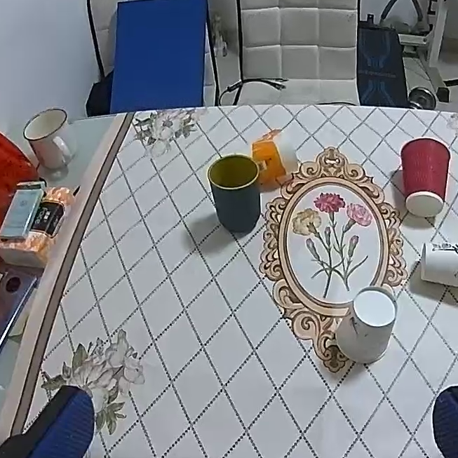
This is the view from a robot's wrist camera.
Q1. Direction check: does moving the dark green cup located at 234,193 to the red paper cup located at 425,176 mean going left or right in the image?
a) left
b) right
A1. b

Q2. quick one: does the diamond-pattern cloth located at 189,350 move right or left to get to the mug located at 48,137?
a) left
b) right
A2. a

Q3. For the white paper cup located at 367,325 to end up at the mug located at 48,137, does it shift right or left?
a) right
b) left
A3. b

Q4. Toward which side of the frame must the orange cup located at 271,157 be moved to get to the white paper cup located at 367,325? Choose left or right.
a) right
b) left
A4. a

